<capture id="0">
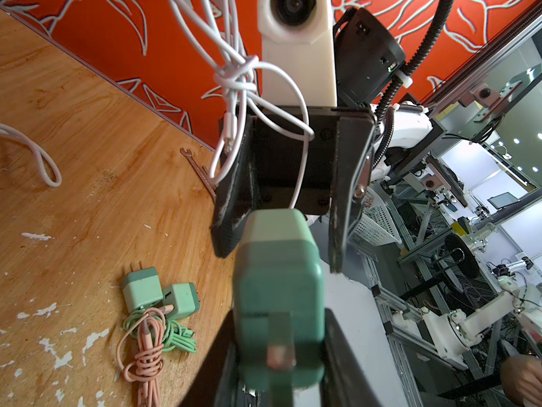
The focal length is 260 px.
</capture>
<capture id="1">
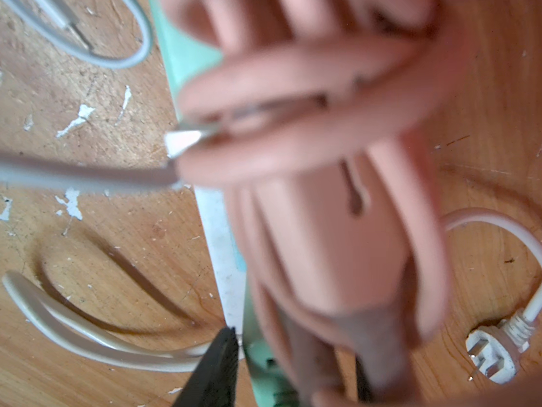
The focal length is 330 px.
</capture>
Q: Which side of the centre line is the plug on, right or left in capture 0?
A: Left
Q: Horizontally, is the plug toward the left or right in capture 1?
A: Right
